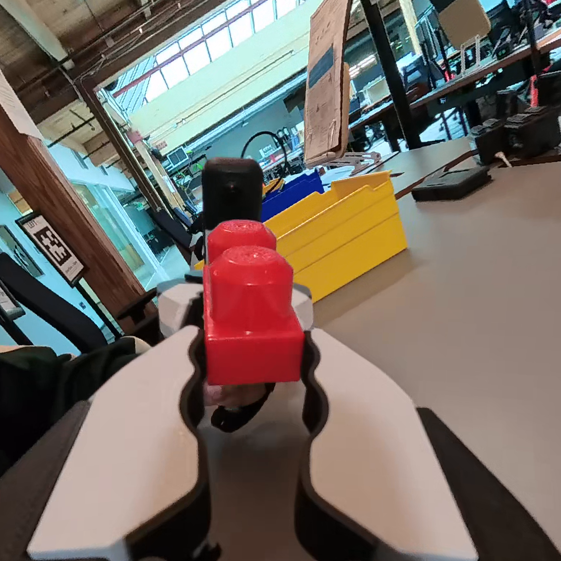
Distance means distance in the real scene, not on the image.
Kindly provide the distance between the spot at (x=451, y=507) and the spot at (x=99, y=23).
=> 674.8 centimetres
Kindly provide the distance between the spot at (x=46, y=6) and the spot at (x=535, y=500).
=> 604.4 centimetres
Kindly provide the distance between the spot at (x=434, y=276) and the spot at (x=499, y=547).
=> 41.3 centimetres
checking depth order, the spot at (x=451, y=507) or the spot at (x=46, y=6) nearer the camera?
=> the spot at (x=451, y=507)
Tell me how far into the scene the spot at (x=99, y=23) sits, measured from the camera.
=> 556.8 centimetres
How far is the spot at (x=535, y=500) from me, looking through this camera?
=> 17.7 centimetres
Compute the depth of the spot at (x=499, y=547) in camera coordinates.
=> 6.0 centimetres
